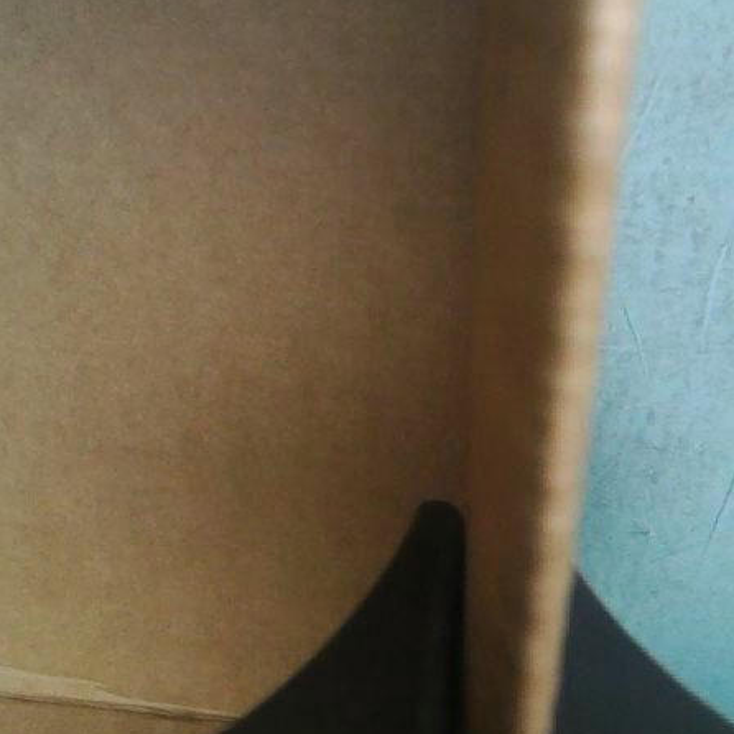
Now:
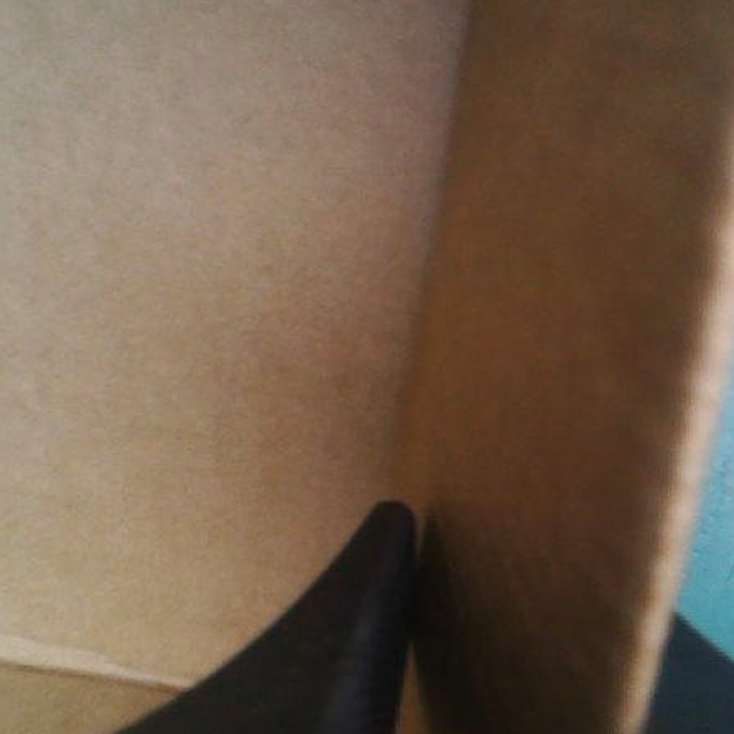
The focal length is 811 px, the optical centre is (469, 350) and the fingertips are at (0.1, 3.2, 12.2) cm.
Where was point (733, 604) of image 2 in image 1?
[715, 556]
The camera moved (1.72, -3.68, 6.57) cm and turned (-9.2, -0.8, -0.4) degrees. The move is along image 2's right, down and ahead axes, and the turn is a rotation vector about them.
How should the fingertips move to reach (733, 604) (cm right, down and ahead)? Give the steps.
Same point in image 1: (715, 556)
Lens distortion: small
Corrected for the turn = (715, 556) rotated by (9.2, 0.8, 0.4) degrees = (720, 424)
Parallax in y = 424 - 604 = -180 px
Pixels from centre = 424 - 350 = 74 px
Depth = (focal length * move down - pixels from centre * move ahead) / parallax = (811 * (-3.68) - 74 * 6.57) / (-180) = (-2984.48 - 486.18) / (-180) = -3470.66 / (-180) = 19.3 cm
Right of the camera = (x - centre x) * depth / focal length = (733 - 469) * 19.3 / 811 = 6.3 cm
Down from the camera = (y - centre y) * depth / focal length = (604 - 350) * 19.3 / 811 = 6.0 cm
Offset = (right, down, depth) - fingertips = (6.3, 6.0, 19.3) - (0.1, 3.2, 12.2) = (6.2, 2.8, 7.1) cm
Between the fingers? no
